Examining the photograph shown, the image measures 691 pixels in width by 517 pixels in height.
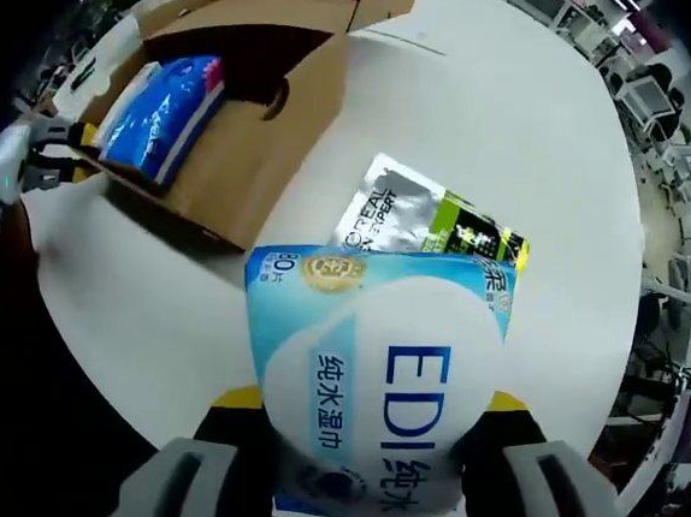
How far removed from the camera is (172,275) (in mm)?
188

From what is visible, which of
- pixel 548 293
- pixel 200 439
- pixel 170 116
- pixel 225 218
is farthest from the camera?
pixel 548 293

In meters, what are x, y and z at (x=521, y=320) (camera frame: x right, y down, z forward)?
(0.159, 0.054, 0.184)

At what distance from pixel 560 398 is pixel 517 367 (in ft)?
0.32

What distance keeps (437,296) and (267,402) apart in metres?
0.06

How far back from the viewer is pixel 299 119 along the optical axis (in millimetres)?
152

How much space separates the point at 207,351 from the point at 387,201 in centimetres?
19.2

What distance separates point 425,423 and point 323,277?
0.172 ft

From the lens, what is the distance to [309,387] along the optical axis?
0.06 m

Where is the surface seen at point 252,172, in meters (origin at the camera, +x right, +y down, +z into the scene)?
(-0.055, -0.052, 0.137)

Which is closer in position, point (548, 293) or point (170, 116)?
point (170, 116)

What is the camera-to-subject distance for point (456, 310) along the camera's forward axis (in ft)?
0.20

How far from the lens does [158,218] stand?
19.7 cm

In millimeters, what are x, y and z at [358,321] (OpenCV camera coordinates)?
(3, 16, 64)

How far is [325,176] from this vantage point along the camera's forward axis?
201 mm

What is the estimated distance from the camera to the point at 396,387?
61mm

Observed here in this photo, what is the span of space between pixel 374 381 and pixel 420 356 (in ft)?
0.05

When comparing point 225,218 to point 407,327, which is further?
point 225,218

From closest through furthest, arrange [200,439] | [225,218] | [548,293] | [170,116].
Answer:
[200,439], [225,218], [170,116], [548,293]

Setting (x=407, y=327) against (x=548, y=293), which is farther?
(x=548, y=293)

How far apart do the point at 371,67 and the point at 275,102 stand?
6.90 inches

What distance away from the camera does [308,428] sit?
0.06 metres

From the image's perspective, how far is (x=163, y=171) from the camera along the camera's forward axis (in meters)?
0.18
